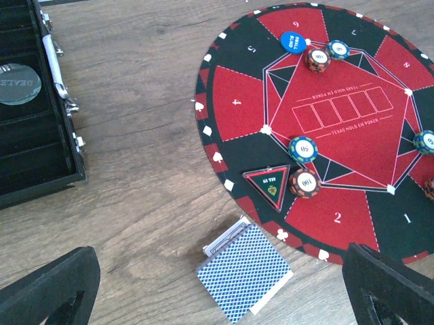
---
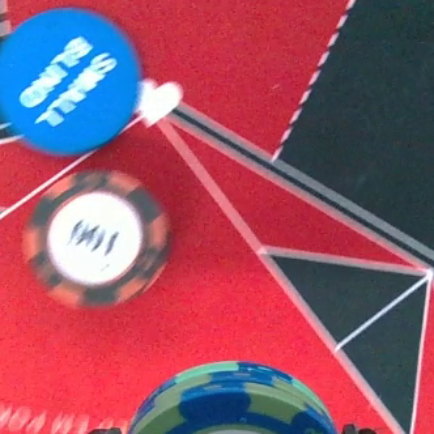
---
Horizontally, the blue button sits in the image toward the left.
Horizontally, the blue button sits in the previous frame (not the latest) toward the right.
